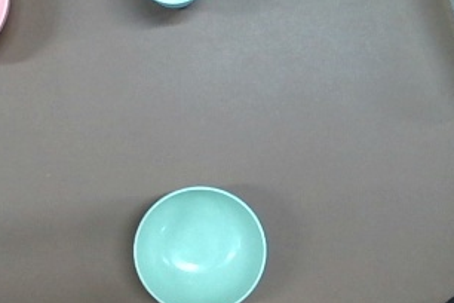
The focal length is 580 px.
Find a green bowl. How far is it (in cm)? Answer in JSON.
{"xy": [199, 239], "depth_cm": 63.1}
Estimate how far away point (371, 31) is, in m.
0.580
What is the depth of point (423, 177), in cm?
60.5
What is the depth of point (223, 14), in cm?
58.6
